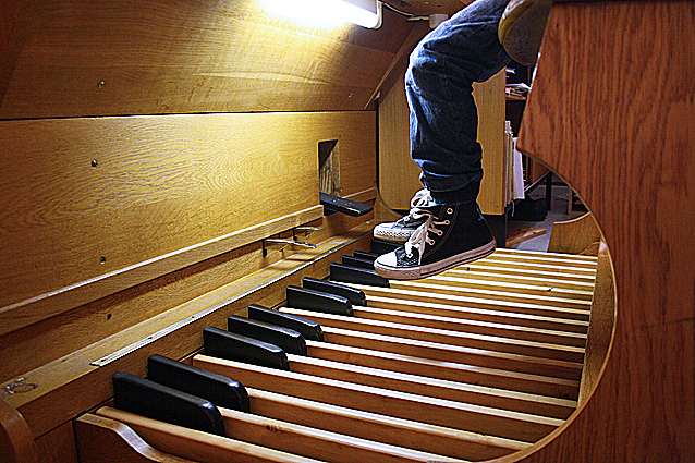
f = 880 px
### From this vantage point, how far off is the white shoelace located at (424, 235), in centimeters? No need to be exact. Say it as you would aloud.
One hundred eighty-nine centimetres.

